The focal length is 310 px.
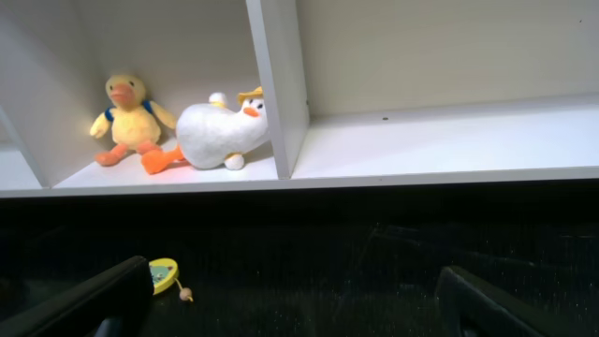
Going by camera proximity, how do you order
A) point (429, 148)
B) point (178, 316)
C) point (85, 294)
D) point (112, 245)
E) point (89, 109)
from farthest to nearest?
1. point (89, 109)
2. point (112, 245)
3. point (429, 148)
4. point (178, 316)
5. point (85, 294)

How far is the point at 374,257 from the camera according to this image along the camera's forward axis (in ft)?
1.061

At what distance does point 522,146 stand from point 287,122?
0.244 metres

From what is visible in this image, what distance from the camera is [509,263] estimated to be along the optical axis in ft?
0.958

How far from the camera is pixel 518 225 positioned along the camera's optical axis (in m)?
0.334

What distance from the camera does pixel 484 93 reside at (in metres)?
0.438

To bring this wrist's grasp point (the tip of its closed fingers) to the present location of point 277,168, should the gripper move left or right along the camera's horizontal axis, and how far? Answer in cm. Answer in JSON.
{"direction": "left", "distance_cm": 2.1}

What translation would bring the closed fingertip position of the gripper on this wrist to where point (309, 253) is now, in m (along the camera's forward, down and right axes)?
(0.245, 0.061, 0.012)

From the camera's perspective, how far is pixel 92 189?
0.370 meters

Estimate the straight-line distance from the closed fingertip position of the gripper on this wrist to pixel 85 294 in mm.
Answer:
57

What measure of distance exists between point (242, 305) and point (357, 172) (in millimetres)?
172

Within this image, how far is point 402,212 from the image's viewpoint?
0.382 metres

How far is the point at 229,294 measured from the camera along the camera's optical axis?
12.11 inches

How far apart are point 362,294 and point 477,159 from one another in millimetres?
173

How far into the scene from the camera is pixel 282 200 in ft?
1.453

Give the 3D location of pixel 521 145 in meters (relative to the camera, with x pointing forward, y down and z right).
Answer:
(0.316, -0.027, 0.233)

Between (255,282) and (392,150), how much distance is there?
207 millimetres

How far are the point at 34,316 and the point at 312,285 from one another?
0.869 ft

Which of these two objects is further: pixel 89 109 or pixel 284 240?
pixel 89 109

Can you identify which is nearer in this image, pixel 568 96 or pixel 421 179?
pixel 421 179

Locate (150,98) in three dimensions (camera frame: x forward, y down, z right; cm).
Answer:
(47.0, -11.2, -22.7)

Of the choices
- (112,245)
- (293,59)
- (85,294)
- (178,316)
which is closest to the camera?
(85,294)

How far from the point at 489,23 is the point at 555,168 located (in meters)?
0.229

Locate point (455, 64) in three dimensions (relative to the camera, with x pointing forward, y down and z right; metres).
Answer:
(0.424, -0.149, 0.219)

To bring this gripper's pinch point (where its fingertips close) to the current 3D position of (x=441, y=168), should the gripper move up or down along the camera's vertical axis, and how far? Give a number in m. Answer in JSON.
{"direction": "up", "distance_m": 0.034}

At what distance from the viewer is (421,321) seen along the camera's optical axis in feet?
0.832
